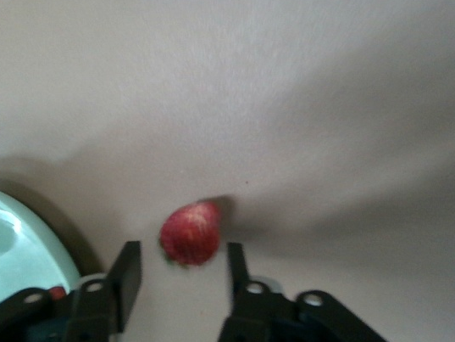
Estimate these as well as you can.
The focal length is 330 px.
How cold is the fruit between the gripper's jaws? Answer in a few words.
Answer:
Can't tell from a photo.
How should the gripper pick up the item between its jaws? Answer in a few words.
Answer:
Gently, without squeezing hard.
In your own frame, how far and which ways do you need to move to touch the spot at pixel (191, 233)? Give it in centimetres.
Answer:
right 0.4, up 2.6 and back 2.9
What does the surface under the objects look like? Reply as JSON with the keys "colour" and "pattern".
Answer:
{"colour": "pale greyish beige", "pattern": "plain"}
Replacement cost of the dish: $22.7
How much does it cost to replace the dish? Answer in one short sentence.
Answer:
Replacing the dish costs $22.7.
